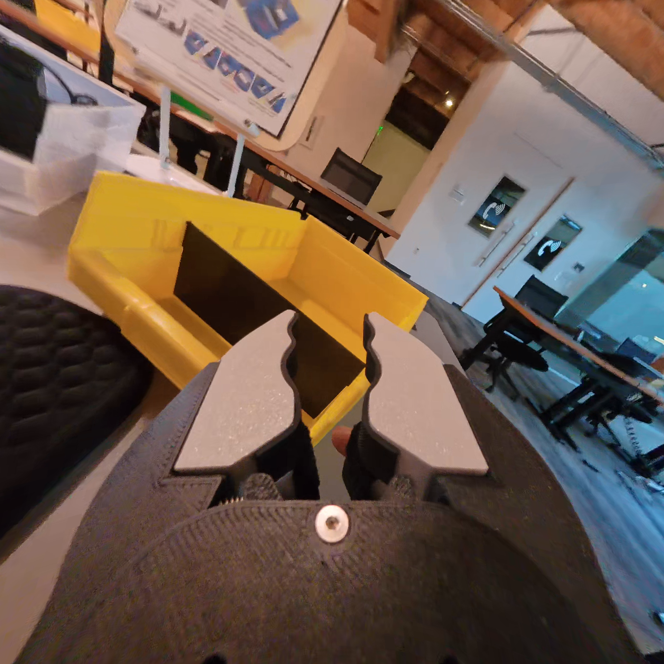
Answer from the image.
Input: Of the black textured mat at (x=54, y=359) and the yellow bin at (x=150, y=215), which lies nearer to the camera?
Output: The black textured mat
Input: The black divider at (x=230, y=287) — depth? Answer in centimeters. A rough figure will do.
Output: 24 centimeters
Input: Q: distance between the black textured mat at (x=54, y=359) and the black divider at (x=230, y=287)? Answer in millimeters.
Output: 119 millimeters
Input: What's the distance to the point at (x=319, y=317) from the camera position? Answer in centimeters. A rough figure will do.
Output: 40 centimeters
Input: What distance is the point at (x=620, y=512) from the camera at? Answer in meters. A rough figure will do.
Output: 1.99 meters
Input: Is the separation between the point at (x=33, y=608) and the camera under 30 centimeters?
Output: Yep
